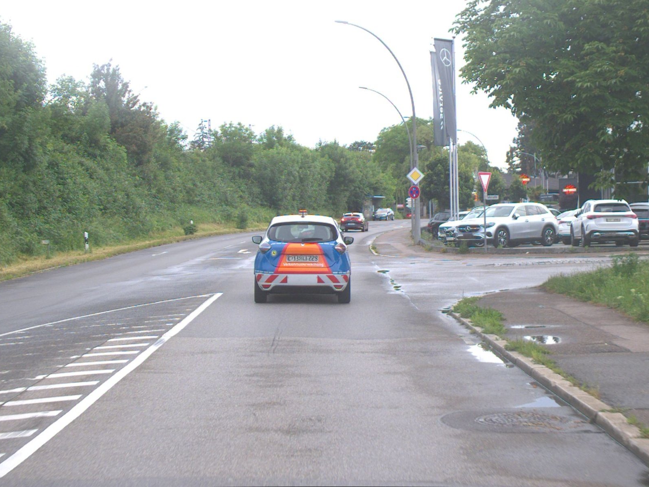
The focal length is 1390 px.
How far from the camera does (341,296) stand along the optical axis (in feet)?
83.4

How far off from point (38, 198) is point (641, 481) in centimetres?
5012

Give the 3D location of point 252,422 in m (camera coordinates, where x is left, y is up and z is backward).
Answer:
(0.53, -1.32, -10.32)

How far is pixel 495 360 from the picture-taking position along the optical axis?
14.6 metres

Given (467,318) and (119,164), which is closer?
(467,318)

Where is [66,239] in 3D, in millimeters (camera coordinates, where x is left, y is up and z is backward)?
(10552, 178, -56861)

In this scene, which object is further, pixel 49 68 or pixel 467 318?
pixel 49 68

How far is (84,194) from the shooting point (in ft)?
212

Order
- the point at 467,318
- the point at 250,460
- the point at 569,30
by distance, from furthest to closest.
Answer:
the point at 569,30 > the point at 467,318 > the point at 250,460

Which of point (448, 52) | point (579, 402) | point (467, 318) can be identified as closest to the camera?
point (579, 402)

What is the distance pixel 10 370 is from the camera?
1376 centimetres

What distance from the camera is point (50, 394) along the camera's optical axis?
11.8m

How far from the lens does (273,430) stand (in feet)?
32.4

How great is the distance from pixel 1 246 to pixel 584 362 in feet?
112

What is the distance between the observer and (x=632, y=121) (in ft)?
83.0

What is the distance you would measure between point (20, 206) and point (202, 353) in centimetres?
3818

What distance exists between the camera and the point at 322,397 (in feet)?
38.4

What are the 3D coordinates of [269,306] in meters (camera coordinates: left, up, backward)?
(0.91, -1.03, -22.84)

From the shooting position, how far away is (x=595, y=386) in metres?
11.5

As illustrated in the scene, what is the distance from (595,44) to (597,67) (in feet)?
2.30

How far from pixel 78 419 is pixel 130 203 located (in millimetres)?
62182

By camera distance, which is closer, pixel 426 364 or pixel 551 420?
pixel 551 420

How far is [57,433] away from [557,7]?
18744mm
